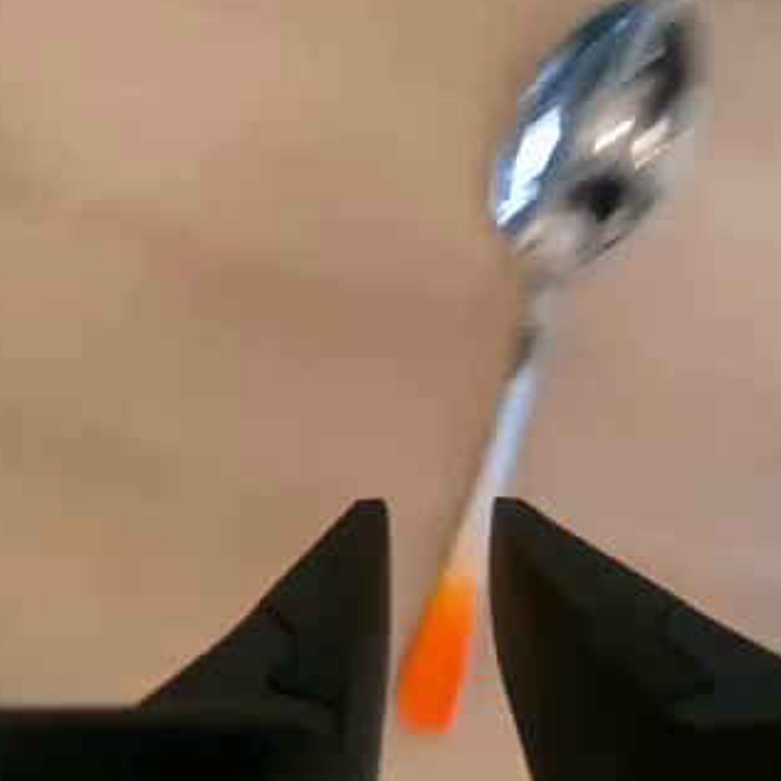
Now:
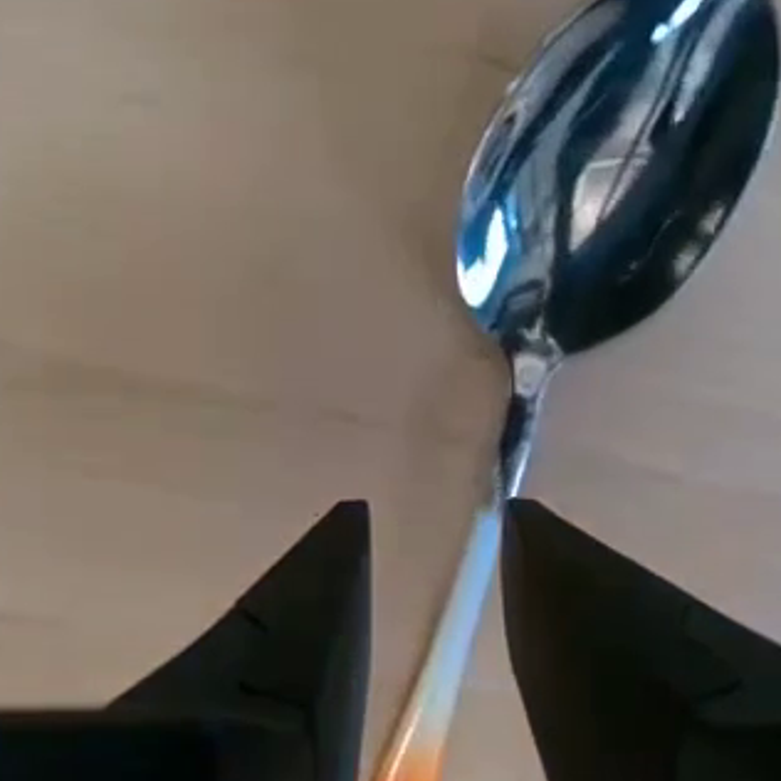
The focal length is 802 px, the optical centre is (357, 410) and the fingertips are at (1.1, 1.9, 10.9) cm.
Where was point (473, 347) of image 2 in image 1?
[502, 266]
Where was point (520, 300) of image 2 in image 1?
[532, 240]
